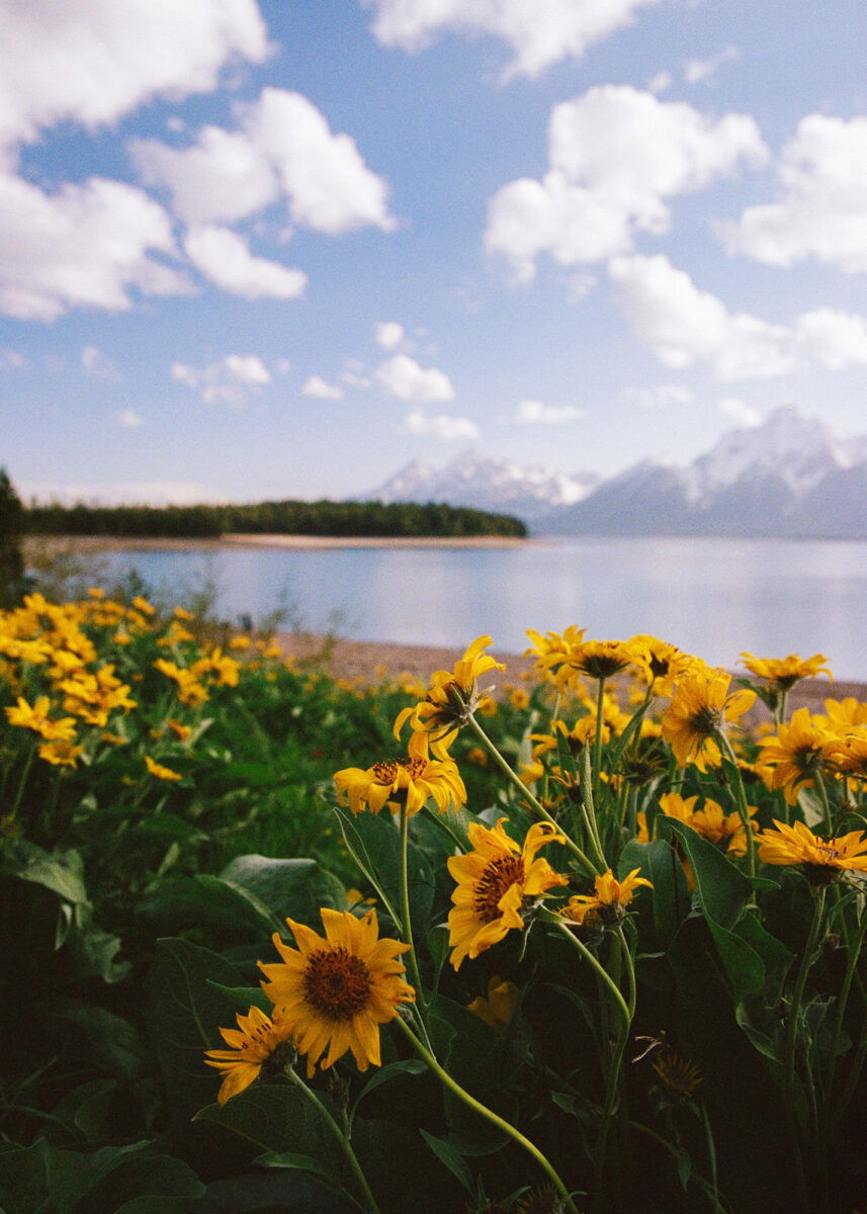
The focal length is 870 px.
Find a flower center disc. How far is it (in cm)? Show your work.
Location: (337, 982)
Edges: (323, 948), (350, 1019)
Apparent size = sqrt((350 - 323)^2 + (1019 - 948)^2) = 76 px
True size ≈ 3.0 cm
Distance from the camera = focal length * true size / apparent size = 870 * 3.0 / 76 = 34.3 cm
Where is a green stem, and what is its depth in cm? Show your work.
Location: (406, 909)
Edges: (401, 807), (420, 1014)
Apparent size = sqrt((420 - 401)^2 + (1014 - 807)^2) = 208 px
True size ≈ 8.5 cm
Distance from the camera = focal length * true size / apparent size = 870 * 8.5 / 208 = 35.6 cm
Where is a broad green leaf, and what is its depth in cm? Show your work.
Location: (188, 1020)
Edges: (183, 1122), (188, 942)
Apparent size = sqrt((188 - 183)^2 + (1122 - 942)^2) = 180 px
True size ≈ 8.7 cm
Distance from the camera = focal length * true size / apparent size = 870 * 8.7 / 180 = 42.0 cm
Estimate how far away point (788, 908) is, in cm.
41.9
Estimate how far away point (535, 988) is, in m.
0.422
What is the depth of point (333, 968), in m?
0.352
